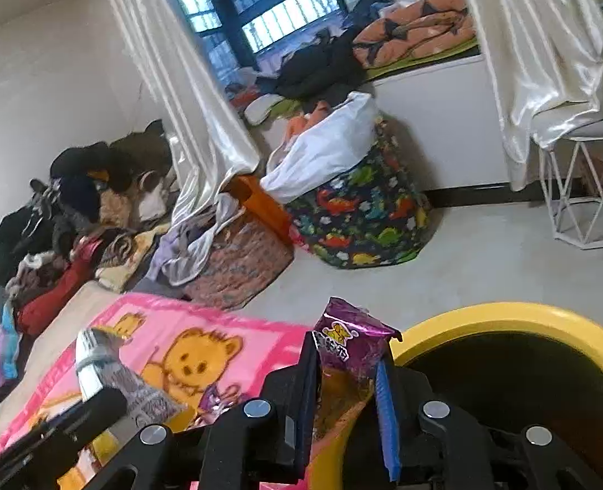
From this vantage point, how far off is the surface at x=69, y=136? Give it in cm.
Close to 204.1 cm.
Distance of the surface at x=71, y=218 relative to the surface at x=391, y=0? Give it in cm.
It's about 185.7 cm.
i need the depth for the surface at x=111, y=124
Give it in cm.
Depth: 229.8 cm.
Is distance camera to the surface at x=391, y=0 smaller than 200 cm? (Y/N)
Y
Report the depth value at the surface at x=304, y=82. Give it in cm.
It's 142.2 cm away.
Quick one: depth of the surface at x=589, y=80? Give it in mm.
The depth is 600 mm.
